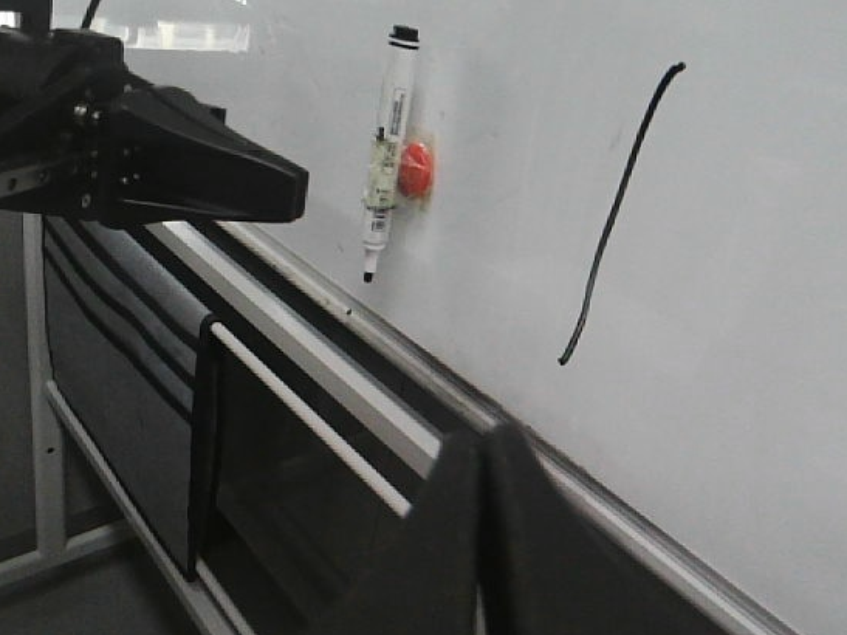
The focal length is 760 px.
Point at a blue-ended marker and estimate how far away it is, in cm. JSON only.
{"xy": [404, 41], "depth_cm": 36.5}
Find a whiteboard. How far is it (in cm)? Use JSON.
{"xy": [768, 387], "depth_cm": 28.0}
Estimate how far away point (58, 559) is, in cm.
121.5
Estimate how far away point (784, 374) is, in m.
0.274
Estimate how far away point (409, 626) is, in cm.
6.5
